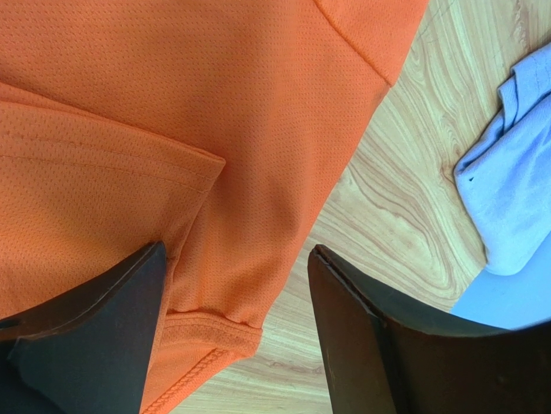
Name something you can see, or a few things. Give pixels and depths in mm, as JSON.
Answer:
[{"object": "orange shirt", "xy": [130, 129], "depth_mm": 120}]

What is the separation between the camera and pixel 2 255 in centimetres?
11.0

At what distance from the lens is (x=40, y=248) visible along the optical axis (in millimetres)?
117

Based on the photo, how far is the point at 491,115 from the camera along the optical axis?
0.26 m

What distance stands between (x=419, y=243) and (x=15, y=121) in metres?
0.26

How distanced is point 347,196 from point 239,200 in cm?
7.5

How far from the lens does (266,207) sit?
0.531ft

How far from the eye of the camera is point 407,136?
8.49 inches

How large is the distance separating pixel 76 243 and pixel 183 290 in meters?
0.05

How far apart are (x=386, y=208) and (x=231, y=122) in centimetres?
13.0

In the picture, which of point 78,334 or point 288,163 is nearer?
point 78,334

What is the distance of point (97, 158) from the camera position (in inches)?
4.61

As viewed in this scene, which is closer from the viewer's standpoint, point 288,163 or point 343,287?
point 343,287

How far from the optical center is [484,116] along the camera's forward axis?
255mm

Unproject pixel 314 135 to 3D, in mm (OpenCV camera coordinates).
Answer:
(16, -31, 167)

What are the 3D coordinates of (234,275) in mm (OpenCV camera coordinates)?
(-18, 30, 167)

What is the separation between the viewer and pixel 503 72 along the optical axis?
244mm
